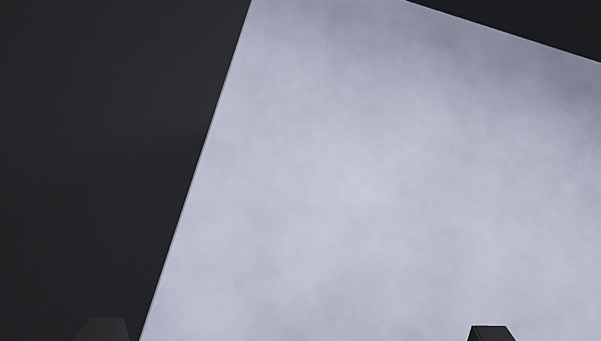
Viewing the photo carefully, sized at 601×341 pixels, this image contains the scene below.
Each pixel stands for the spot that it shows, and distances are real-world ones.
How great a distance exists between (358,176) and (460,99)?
129 millimetres

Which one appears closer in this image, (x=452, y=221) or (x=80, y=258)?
(x=452, y=221)

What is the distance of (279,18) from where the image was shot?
1.191ft

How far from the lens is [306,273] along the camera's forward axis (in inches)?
13.18

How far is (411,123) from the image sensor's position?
14.17 inches

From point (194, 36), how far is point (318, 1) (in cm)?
105.1

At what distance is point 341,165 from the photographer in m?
0.350

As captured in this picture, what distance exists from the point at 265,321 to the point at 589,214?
325 mm

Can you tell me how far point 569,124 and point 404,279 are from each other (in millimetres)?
228

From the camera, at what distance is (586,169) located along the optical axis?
36.8cm

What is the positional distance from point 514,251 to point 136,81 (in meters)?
1.244

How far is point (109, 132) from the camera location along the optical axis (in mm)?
1235

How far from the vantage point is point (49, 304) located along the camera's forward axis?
1.155 metres

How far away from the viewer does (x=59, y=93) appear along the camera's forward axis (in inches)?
48.78

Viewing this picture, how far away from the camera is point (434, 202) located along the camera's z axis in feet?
1.155

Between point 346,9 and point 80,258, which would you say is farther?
point 80,258

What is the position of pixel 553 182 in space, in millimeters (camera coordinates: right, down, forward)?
(246, 12, 364)

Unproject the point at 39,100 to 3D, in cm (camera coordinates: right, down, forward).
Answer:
(-86.4, -23.0, 123.1)

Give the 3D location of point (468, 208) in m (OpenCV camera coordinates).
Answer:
(0.159, 0.036, 0.354)

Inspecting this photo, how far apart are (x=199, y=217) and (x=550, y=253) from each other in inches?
13.02
